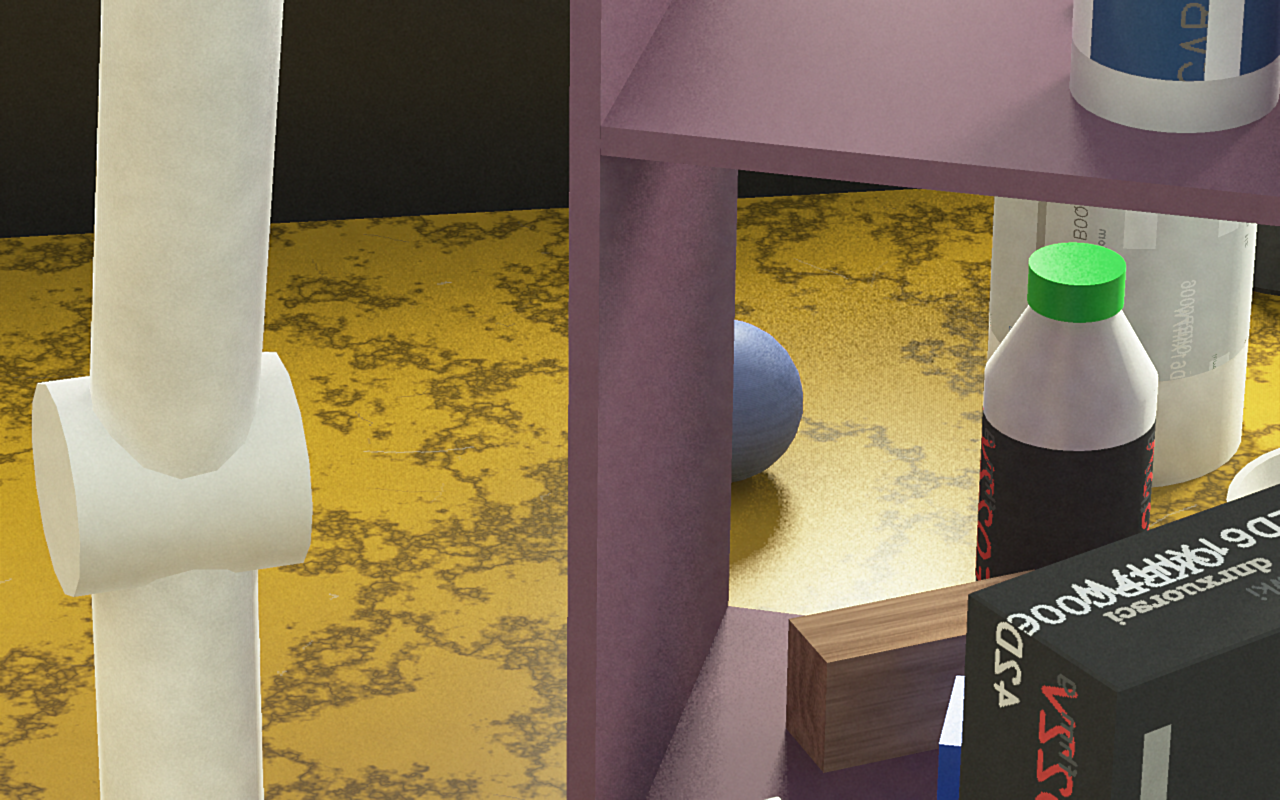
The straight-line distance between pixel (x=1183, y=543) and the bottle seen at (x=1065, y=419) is 0.31 metres.
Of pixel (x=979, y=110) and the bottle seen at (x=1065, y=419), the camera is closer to pixel (x=979, y=110).
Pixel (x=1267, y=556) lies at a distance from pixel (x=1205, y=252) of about 0.43 metres.
